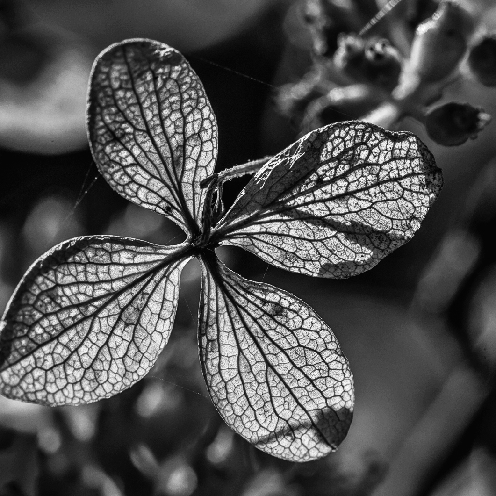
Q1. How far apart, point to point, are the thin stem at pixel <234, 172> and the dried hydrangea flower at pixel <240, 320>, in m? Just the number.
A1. 0.010

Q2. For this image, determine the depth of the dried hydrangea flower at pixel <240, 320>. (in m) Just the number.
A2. 0.075

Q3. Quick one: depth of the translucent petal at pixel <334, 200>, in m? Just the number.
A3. 0.072

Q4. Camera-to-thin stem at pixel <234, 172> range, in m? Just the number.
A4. 0.075

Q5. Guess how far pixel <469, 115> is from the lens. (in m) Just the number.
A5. 0.082

